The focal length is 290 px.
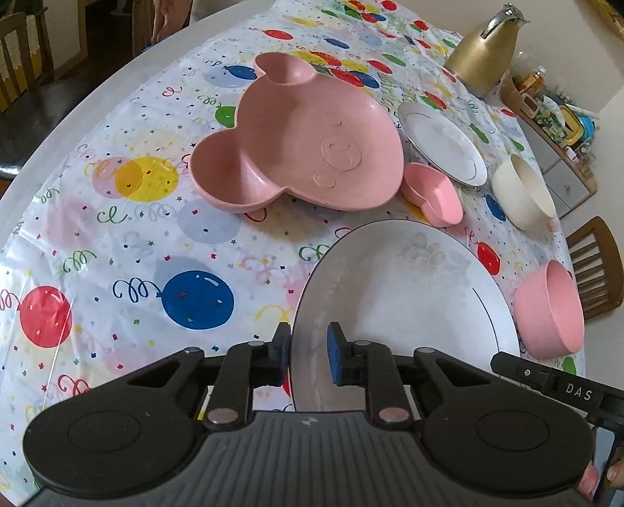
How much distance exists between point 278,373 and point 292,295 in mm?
100

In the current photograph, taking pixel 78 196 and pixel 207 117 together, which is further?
pixel 207 117

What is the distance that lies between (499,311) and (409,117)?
0.285m

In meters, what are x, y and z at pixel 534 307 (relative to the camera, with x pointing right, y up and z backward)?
(0.228, -0.048, -0.228)

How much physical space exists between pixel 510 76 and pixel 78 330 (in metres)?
1.211

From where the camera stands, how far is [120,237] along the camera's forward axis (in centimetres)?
17.1

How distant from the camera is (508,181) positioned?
0.316 m

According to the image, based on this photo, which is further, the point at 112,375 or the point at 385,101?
the point at 385,101

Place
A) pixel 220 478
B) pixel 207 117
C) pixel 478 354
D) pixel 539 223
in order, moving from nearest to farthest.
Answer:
pixel 220 478, pixel 478 354, pixel 207 117, pixel 539 223

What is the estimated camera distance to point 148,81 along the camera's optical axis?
0.802 ft

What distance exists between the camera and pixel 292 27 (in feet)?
1.333

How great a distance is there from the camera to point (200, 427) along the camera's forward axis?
0.180 ft

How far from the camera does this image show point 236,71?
29.0cm

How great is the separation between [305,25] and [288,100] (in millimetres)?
309

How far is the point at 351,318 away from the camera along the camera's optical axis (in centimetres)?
18.2

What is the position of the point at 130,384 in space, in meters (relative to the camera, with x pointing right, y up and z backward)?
(-0.051, -0.036, -0.068)

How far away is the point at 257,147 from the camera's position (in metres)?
0.227

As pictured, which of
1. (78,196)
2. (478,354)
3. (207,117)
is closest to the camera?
(78,196)

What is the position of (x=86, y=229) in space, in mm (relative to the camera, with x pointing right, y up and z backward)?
(-158, 22, -163)

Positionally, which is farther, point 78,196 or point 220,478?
point 78,196

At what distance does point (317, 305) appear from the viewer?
0.161 m

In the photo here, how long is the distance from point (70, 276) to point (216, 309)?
10.7 centimetres

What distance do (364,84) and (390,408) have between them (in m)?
0.433
